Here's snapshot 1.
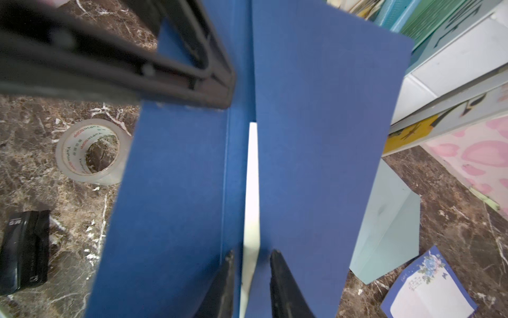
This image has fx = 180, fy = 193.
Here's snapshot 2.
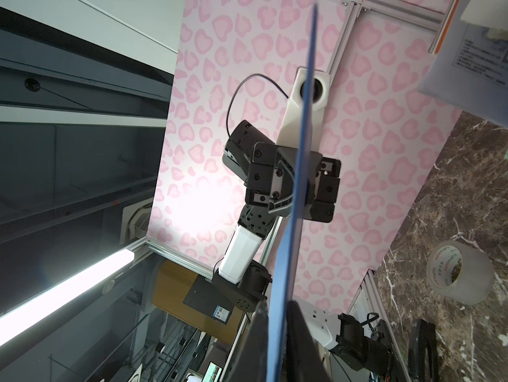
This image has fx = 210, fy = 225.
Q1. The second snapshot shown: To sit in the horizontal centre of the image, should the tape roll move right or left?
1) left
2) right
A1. 1)

